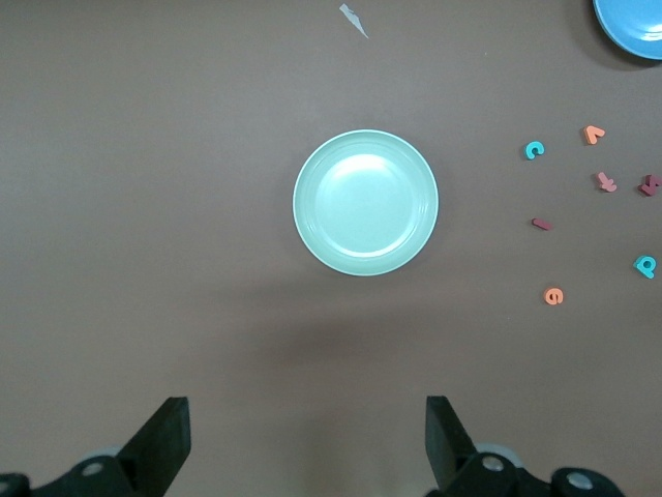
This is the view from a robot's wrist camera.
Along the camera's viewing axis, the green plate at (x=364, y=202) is 22 inches out.
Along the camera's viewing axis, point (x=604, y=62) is 21 inches out.
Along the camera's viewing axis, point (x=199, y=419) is 24 inches out.
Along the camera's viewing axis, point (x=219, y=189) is 22 inches out.
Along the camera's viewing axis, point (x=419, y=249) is 22 inches out.
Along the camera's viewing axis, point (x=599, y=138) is 22 inches out.
